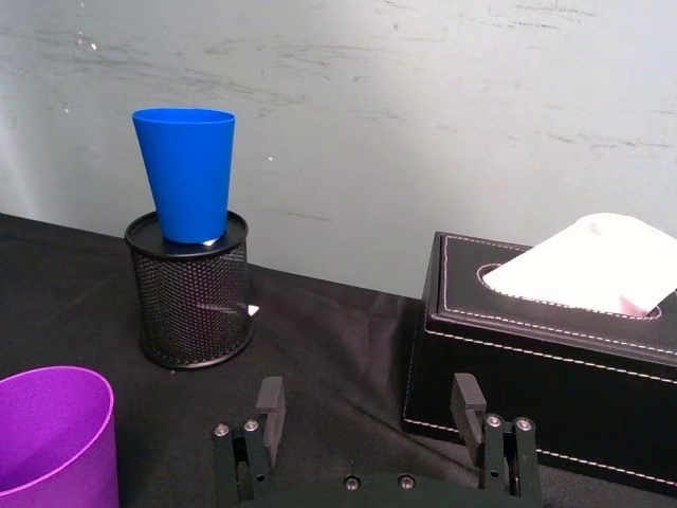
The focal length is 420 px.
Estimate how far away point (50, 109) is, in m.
0.77
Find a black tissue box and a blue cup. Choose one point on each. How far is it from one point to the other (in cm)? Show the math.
Black tissue box: at (550, 360), depth ≈ 22.2 cm
Blue cup: at (187, 173), depth ≈ 25.6 cm
Difference in the image plane ≈ 23.2 cm
Depth difference = 25.6 - 22.2 = 3.4 cm
Straight-line distance = sqrt(difference in the image plane^2 + depth difference^2) = sqrt(23.2^2 + 3.4^2) = 23.4 cm
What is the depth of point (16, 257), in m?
0.43
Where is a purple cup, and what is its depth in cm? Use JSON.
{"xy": [48, 436], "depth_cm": 20.0}
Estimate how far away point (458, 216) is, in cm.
64.0
